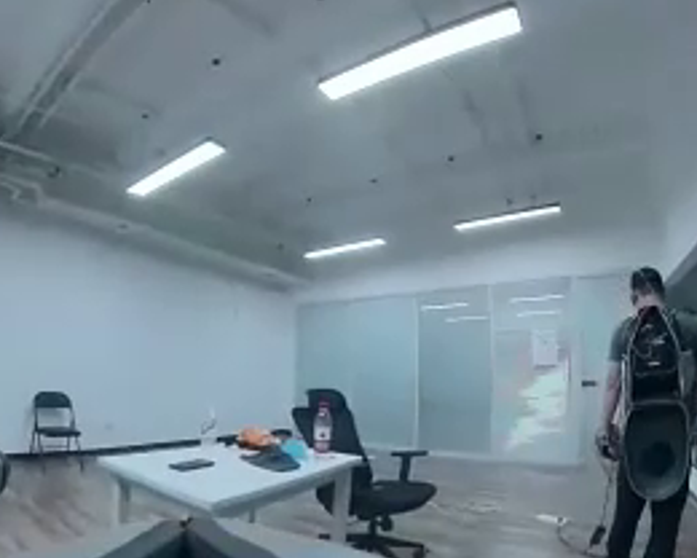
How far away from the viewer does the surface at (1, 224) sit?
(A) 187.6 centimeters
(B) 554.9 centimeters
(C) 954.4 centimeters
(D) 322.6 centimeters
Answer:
(D)
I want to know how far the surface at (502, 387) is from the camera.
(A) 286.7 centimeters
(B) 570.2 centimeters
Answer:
(B)
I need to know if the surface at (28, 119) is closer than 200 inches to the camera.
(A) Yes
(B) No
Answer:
(A)
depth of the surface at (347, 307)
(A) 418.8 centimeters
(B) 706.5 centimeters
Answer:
(B)
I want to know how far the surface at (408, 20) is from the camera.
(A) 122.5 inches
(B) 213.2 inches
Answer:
(A)
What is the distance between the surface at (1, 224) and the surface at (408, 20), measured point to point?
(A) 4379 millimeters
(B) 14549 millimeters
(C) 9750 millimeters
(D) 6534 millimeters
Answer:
(A)
